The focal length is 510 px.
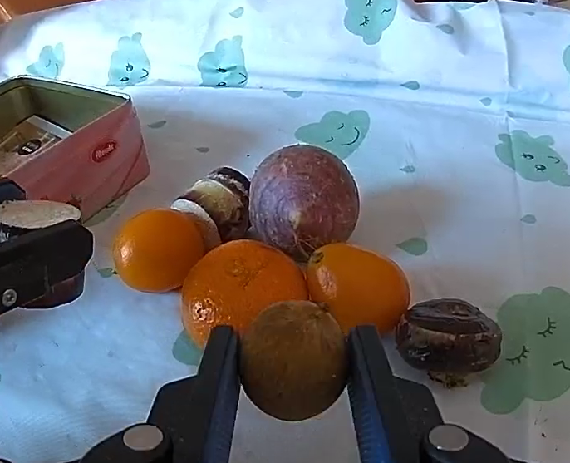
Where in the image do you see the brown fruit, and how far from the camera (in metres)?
(293, 359), 0.108 metres

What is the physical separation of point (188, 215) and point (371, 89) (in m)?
0.202

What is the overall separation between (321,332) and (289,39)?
0.313 m

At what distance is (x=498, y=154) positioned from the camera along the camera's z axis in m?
0.285

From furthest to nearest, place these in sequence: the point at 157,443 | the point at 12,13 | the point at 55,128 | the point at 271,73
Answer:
the point at 12,13 > the point at 271,73 > the point at 55,128 > the point at 157,443

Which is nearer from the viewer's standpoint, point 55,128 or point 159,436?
point 159,436

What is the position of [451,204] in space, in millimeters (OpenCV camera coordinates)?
(85, -13, 250)

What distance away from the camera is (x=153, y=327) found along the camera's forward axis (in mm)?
201

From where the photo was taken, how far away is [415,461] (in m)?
0.074

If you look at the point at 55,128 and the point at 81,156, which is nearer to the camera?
the point at 81,156

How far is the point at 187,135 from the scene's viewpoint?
0.330 m

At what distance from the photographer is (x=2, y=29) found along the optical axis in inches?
18.06

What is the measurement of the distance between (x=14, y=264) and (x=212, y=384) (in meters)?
0.069

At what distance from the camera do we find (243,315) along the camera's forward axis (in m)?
0.169

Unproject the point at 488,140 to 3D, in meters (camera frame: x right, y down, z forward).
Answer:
(0.127, -0.055, 0.297)

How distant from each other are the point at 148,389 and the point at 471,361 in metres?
0.114

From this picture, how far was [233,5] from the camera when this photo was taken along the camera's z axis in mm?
396

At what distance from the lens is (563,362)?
16.8 centimetres
